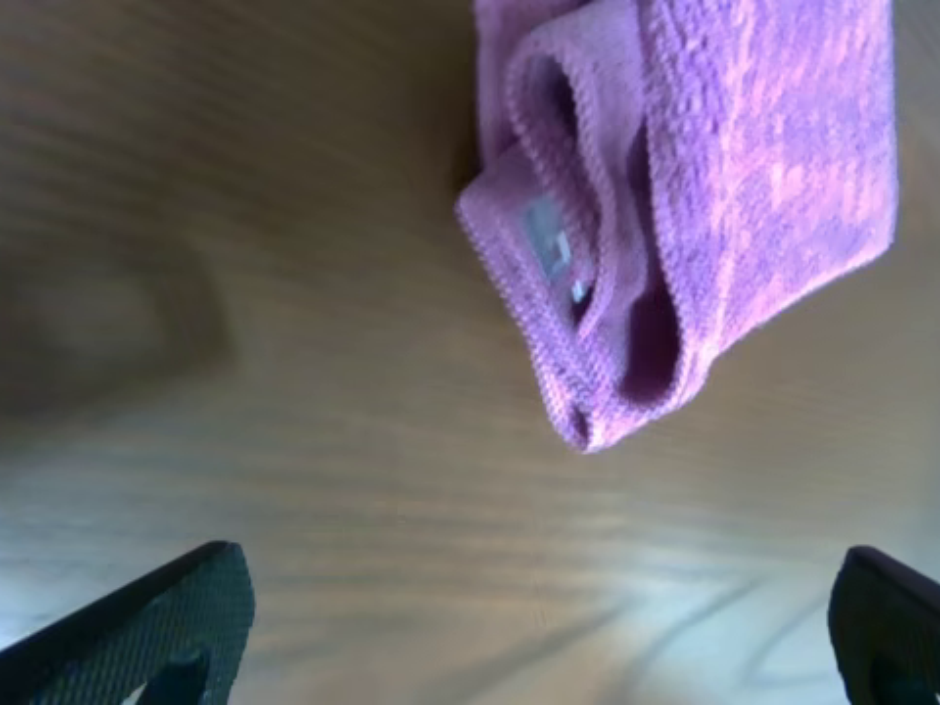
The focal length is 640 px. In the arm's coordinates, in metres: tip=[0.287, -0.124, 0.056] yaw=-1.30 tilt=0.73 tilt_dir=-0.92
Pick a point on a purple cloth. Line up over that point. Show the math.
Purple cloth: pixel (680, 194)
Going straight down, the gripper lands at: (338, 446)
Gap right in the picture ≈ 0.060 m
Gap up in the picture ≈ 0.058 m
Picture right, in the arm's axes = (cos(yaw), sin(yaw)) = (cos(-1.30), sin(-1.30)) = (0.267, -0.964)
Picture up, in the arm's axes = (-sin(yaw), cos(yaw)) = (0.964, 0.267)
Move = gap right × picture right + gap up × picture up = 0.060 × (0.267, -0.964) + 0.058 × (0.964, 0.267) = (0.072, -0.042) m
New position = tip + move = (0.287, -0.124) + (0.072, -0.042) = (0.359, -0.166) m
Distance to move = √(0.072² + (-0.042)²) = 0.083 m
Lined up already (within 0.02 m)? 0.083 ≥ 0.02, so no
